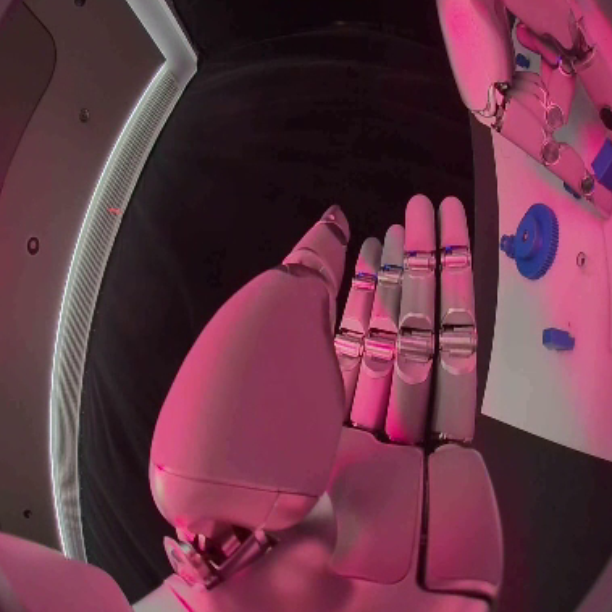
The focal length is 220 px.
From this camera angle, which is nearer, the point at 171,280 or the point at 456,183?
the point at 456,183

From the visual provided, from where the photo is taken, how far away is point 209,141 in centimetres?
86.2

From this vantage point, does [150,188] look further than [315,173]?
Yes

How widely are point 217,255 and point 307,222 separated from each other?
0.33 metres

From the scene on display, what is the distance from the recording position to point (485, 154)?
238 mm

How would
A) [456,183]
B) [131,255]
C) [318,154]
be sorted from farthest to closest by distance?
[131,255], [318,154], [456,183]

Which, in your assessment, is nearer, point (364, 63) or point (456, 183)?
point (456, 183)

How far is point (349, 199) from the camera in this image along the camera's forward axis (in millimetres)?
618

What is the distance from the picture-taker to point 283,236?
2.165 ft

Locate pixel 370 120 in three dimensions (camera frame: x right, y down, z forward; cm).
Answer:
(22.9, -52.5, 64.7)

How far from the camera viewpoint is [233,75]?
3.057ft

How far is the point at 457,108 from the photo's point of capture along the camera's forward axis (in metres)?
0.57

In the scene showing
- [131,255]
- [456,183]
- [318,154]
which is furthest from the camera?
[131,255]

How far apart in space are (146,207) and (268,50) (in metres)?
0.97

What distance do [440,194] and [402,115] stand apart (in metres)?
0.29

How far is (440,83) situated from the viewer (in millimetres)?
601

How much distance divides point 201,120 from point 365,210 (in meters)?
0.98

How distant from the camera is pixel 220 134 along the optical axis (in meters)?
0.84

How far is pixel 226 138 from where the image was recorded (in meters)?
0.83

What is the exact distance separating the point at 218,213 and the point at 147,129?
928mm

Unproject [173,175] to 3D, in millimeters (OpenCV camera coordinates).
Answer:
(-664, -517, 900)

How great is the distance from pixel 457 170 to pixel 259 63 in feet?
3.54

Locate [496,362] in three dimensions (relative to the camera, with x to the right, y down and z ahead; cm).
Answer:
(20.5, 5.1, 18.0)
